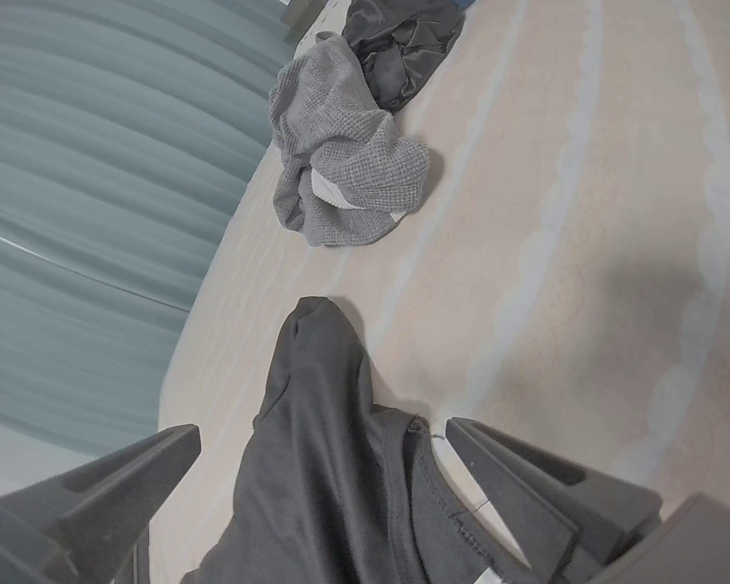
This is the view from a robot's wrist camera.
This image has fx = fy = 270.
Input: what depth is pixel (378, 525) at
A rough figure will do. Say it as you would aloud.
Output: eleven centimetres
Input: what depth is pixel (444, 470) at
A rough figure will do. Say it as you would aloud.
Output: eleven centimetres
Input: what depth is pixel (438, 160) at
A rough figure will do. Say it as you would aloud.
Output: nineteen centimetres
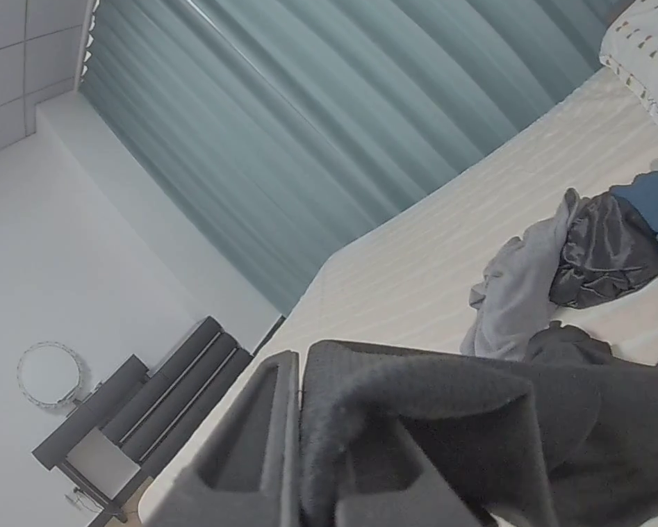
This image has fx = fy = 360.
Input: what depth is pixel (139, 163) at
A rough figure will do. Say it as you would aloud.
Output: two hundred eighty centimetres
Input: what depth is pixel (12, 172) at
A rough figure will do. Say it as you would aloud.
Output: two hundred thirty-seven centimetres
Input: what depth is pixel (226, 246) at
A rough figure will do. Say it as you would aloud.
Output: two hundred ninety-seven centimetres
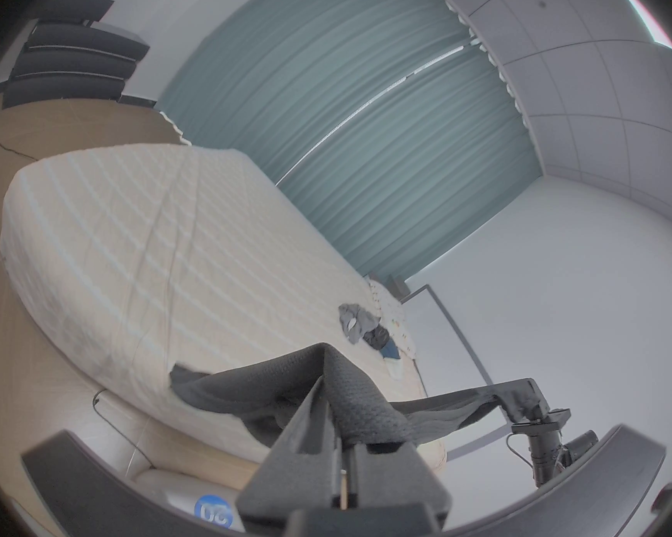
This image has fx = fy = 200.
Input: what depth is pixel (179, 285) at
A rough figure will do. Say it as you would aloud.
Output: thirty-nine centimetres
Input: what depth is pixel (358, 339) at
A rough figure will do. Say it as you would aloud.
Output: eighty-nine centimetres
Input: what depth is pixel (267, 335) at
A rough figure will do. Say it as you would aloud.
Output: fifty-three centimetres
